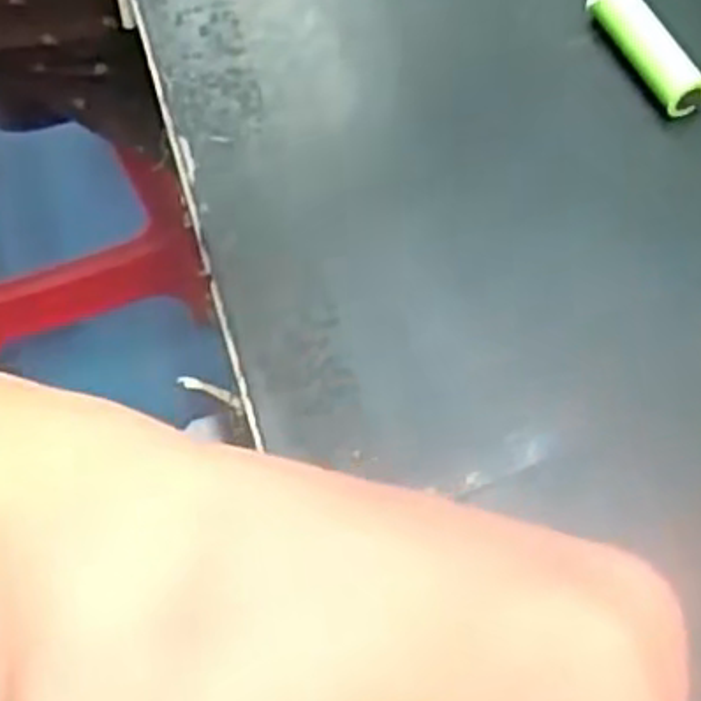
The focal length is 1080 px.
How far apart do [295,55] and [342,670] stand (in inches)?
10.80

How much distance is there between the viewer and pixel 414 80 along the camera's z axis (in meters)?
0.343

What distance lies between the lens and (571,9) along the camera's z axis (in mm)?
346

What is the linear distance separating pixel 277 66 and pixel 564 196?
0.337 ft

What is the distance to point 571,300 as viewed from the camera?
0.990ft

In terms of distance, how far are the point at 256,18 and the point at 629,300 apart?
15.6cm

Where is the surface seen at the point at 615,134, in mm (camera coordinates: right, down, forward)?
(81, -66, 326)

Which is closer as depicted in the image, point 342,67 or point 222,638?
point 222,638

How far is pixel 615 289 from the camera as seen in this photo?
0.991ft

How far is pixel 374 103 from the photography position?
34.0 centimetres

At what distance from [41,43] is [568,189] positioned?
534mm

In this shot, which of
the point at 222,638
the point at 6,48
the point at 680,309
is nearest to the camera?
the point at 222,638

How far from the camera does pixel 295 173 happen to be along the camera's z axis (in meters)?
0.329

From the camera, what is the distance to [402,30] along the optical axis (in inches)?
13.91

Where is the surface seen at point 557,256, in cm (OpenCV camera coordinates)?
(6.0, -2.7, 30.8)

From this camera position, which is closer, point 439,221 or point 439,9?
point 439,221

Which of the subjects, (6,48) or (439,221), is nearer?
(439,221)

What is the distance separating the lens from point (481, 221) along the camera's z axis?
31.5 centimetres

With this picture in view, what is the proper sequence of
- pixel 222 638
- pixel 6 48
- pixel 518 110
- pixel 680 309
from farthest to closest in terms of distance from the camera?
pixel 6 48 > pixel 518 110 > pixel 680 309 > pixel 222 638

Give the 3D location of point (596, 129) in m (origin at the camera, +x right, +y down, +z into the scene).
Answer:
(0.076, -0.068, 0.327)

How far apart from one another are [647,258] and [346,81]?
0.366 feet

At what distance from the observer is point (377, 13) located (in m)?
0.357

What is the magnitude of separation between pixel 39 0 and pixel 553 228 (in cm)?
51.8
